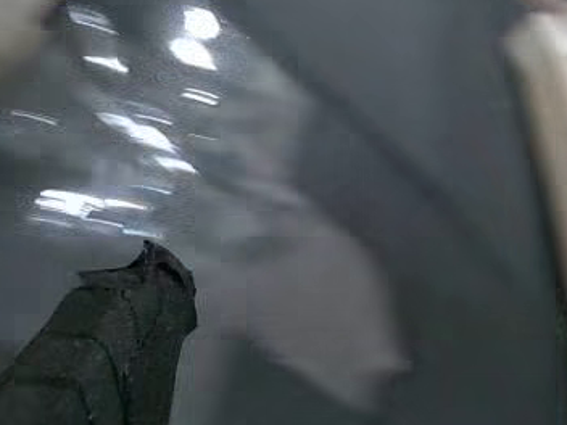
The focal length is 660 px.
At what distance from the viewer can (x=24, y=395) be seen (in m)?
0.068

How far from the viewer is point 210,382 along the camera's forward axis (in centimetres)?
14.2

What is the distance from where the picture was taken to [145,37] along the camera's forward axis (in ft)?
0.622

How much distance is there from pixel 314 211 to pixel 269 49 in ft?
0.221

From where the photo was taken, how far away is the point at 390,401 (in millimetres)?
184

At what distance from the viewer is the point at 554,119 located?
47.8cm

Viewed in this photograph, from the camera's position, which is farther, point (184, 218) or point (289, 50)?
point (289, 50)

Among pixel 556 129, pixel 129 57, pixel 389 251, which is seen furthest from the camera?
pixel 556 129

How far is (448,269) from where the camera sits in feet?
0.824

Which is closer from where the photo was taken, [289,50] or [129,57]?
[129,57]

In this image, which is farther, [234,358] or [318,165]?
[318,165]

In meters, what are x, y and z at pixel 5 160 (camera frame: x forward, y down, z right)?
(0.140, -0.011, -0.056)

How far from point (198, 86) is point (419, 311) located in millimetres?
103

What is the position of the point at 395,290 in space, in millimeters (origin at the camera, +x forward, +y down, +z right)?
(215, 26, 38)

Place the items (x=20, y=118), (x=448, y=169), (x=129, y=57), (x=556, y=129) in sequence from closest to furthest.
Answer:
(x=20, y=118) < (x=129, y=57) < (x=448, y=169) < (x=556, y=129)

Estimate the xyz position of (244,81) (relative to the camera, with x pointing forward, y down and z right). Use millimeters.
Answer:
(211, -42, -12)

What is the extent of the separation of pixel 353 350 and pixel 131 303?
10.9cm

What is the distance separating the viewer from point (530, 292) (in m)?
0.304

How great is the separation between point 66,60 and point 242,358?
8.4 centimetres

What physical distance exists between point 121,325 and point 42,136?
0.265 feet

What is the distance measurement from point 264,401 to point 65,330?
0.081 metres

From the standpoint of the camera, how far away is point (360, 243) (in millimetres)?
213

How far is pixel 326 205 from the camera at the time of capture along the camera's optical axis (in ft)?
0.687
